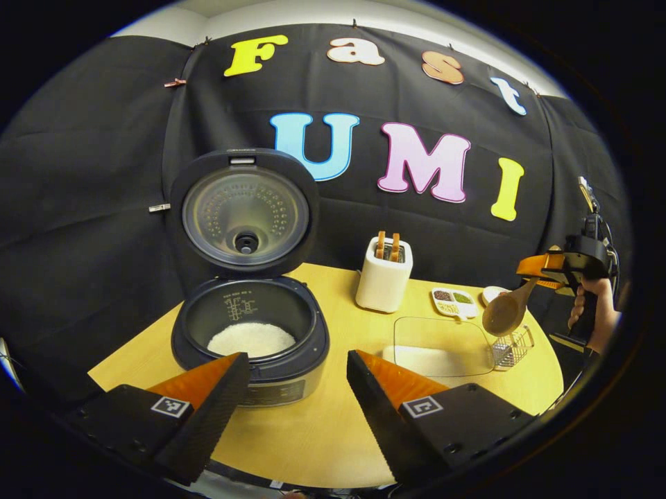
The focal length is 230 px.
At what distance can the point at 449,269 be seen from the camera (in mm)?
830

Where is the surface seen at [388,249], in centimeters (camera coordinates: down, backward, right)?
(0.1, -59.8, 15.3)

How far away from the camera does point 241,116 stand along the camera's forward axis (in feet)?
2.304

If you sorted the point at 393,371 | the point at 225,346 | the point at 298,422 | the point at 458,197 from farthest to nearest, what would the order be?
the point at 458,197 > the point at 225,346 > the point at 298,422 > the point at 393,371

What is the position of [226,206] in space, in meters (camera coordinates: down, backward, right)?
(-0.076, -0.306, -0.161)

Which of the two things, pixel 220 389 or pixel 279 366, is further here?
pixel 279 366

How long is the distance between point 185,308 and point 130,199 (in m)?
0.712

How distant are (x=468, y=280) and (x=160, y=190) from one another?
56.06 inches

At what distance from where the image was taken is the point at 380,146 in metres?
0.712

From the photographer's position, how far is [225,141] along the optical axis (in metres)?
0.737

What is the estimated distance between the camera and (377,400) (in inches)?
3.18

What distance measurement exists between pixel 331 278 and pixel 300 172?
0.509 metres

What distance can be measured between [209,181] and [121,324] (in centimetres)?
85.0

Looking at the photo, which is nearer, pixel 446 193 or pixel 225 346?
pixel 225 346

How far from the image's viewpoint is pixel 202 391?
0.240 ft

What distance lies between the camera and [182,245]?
1.031 ft

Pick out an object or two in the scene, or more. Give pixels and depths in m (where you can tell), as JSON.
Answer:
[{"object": "dish", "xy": [441, 339], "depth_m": 0.445}, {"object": "chopstick holder", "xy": [513, 346]}, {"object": "wooden spoon", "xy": [504, 313]}, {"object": "worktop", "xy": [334, 423]}, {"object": "rice cooker", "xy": [250, 333], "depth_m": 0.378}]

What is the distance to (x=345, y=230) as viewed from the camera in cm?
82.2
